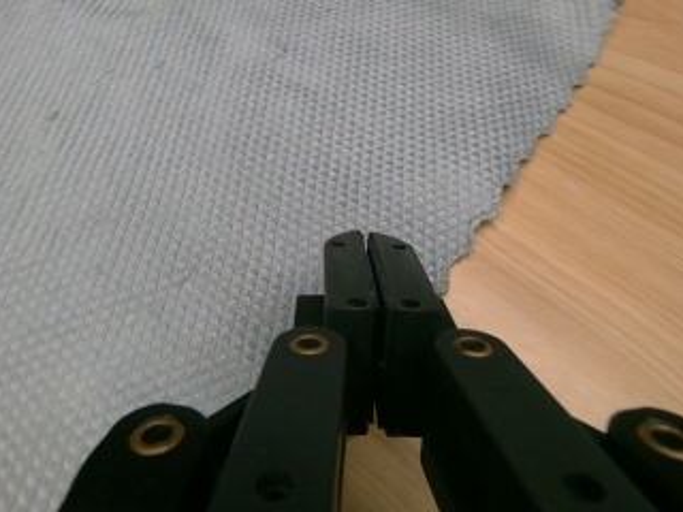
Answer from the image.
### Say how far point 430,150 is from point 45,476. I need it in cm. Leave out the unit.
13.2

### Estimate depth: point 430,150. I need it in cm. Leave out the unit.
15.0

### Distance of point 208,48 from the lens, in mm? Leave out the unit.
171

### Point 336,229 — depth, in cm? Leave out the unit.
13.1

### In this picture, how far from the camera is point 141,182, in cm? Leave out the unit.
14.4

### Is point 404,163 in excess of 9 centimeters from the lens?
yep

